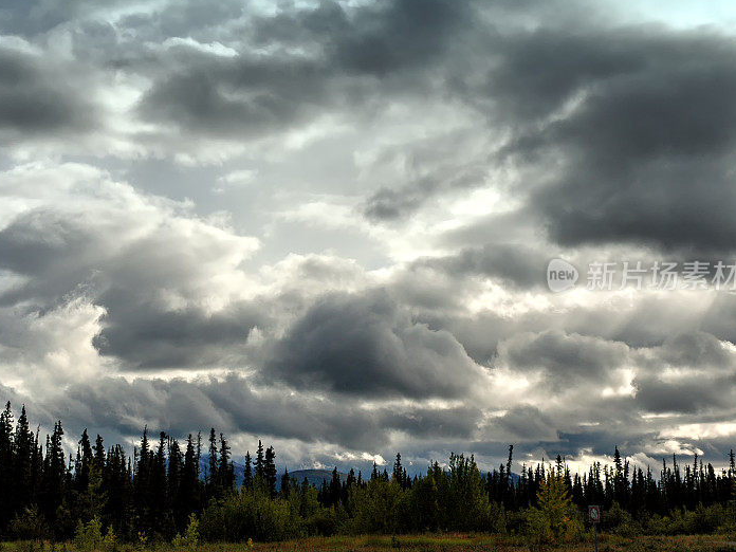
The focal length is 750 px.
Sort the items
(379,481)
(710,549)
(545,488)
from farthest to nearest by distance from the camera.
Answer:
1. (379,481)
2. (545,488)
3. (710,549)

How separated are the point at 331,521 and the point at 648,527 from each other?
102 feet

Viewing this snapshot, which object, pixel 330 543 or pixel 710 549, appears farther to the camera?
pixel 330 543

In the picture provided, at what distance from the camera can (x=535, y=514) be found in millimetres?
52183

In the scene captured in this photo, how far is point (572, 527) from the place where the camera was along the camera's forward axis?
52.0 metres

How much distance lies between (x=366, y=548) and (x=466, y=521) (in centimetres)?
1945

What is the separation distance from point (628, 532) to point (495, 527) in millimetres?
12630

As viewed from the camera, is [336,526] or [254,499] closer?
[254,499]

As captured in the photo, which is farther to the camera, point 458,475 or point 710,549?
point 458,475

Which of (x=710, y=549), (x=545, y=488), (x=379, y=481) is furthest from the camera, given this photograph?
(x=379, y=481)

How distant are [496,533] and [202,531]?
2389 cm

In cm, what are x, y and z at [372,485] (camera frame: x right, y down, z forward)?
(41, 1869, 6670)

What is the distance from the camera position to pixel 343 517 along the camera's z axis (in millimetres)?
77972

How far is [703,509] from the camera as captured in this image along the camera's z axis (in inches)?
2834

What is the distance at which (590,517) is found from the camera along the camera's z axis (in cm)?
3535

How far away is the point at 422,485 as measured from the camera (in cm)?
6719

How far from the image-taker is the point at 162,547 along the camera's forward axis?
52880 millimetres

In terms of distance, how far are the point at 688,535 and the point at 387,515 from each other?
25.9 metres

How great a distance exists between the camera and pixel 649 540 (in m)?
52.8

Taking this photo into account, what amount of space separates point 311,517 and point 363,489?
5.67 m

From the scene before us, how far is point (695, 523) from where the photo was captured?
6951 cm

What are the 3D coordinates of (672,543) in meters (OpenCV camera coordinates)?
(20.11, 17.74, 50.07)

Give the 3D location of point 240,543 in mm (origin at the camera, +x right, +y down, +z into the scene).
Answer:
(-9461, 19888, 55726)
